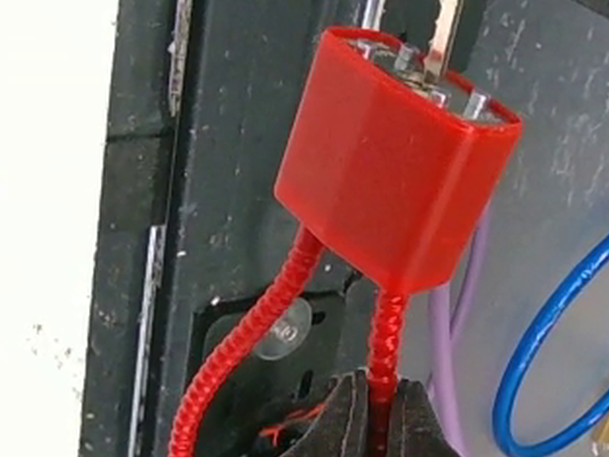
Which is farther out, the spot at pixel (388,28) or the spot at pixel (462,296)? the spot at pixel (462,296)
From the camera's point of view, which is nearer: the spot at pixel (205,333) or the spot at pixel (571,96)? the spot at pixel (205,333)
whether the spot at pixel (485,59) is farther from the viewer than the spot at pixel (586,384) no
What's the 3D distance the spot at pixel (462,296) to the spot at pixel (571,96)? ~11.6 cm
What's the camera's distance to the spot at pixel (166,152)? ~26.8 cm
I'm wondering how far the spot at pixel (586,384) is from the spot at pixel (388,28). ~36.6 cm
